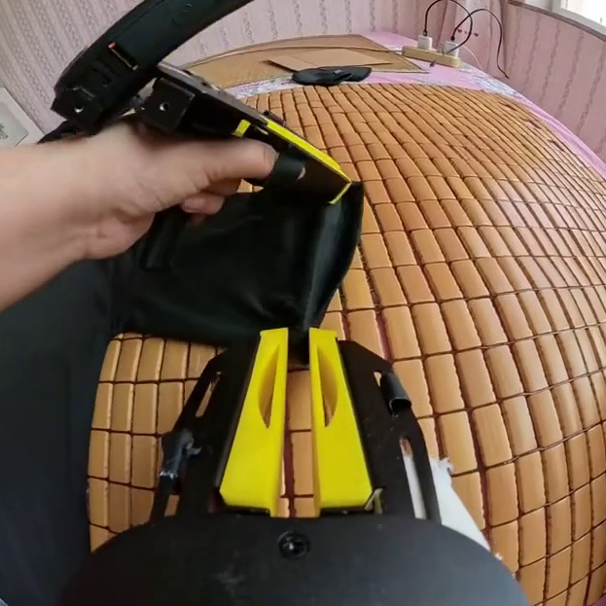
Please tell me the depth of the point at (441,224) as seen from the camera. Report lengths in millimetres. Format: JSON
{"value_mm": 253}
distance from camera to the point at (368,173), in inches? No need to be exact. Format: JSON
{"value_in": 12}
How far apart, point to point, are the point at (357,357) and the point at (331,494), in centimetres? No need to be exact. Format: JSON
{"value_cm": 5}
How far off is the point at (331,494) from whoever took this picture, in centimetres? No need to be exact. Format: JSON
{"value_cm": 5}
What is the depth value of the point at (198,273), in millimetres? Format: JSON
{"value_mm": 239}
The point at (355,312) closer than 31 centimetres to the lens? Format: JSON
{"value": true}
